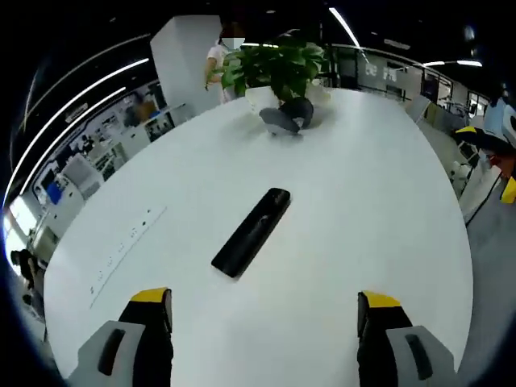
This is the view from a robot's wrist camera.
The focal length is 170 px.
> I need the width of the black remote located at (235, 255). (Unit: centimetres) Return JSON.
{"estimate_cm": 3.9}
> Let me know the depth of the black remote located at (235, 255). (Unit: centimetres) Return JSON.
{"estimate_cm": 19.9}
